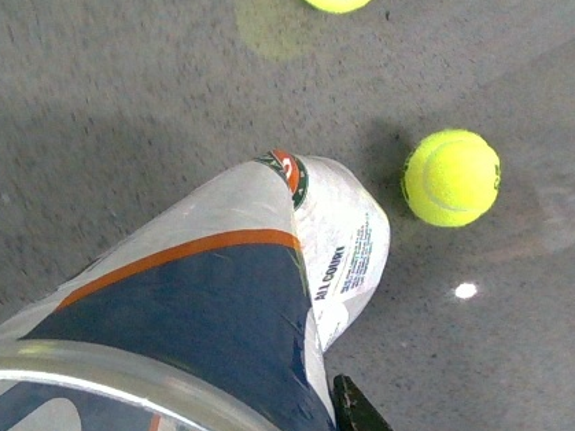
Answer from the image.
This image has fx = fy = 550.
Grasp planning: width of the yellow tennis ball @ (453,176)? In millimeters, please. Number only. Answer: 65
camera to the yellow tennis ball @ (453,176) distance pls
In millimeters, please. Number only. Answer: 362
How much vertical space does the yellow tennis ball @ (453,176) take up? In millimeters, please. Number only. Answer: 67
